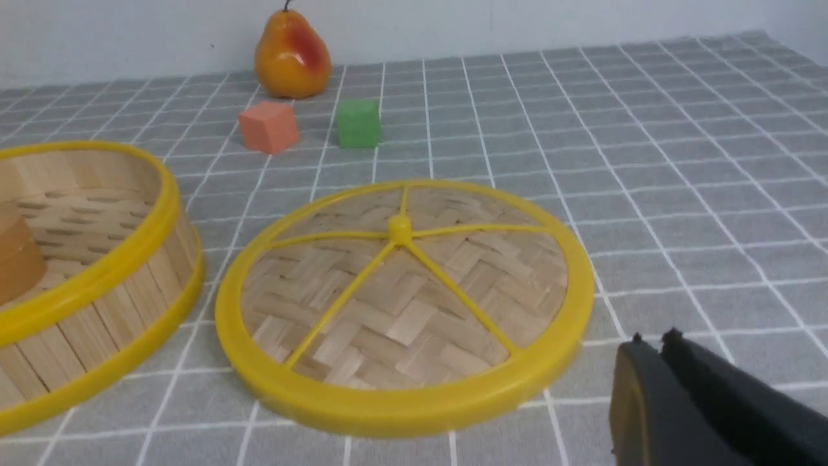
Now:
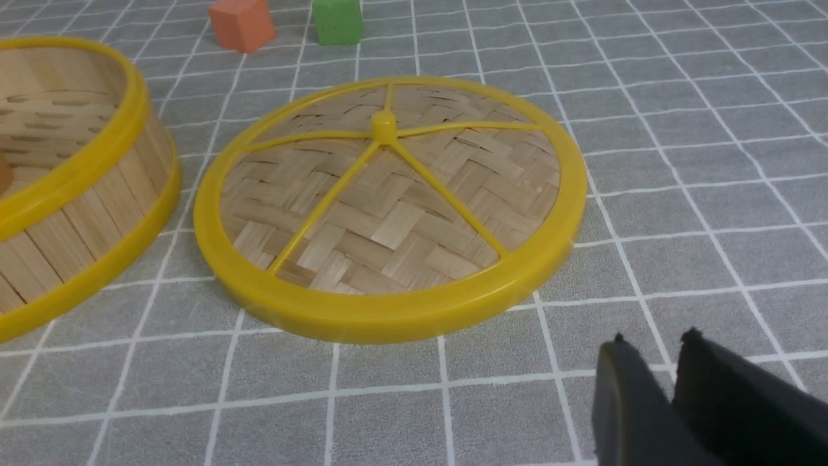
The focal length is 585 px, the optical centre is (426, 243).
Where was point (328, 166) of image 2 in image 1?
[346, 264]
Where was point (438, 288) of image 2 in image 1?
[450, 384]
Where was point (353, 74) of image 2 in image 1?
[370, 175]
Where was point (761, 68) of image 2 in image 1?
[758, 177]
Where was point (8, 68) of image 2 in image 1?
[49, 165]
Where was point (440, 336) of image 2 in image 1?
[451, 432]
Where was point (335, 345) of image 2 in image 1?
[347, 440]
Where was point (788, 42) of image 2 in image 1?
[783, 152]
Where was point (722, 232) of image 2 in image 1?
[727, 333]
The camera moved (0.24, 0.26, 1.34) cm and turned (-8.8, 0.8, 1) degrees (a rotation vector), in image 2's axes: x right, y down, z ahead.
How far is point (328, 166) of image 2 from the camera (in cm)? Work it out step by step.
Same point in image 1: (346, 264)
Lens distortion: small
With the camera's turn undone = (346, 264) rotated by (8.8, -0.8, -1) degrees = (337, 175)
Parallax in x = 337 − 328 = 9 px, too small to triangulate
Depth by eye ≈ 32.3 cm
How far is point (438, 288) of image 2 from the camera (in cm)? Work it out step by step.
Same point in image 1: (450, 384)
Lens distortion: small
With the camera's turn undone = (450, 384) rotated by (8.8, -0.8, -1) degrees = (443, 291)
Parallax in x = 443 − 438 = 5 px, too small to triangulate
Depth by eye ≈ 27.0 cm
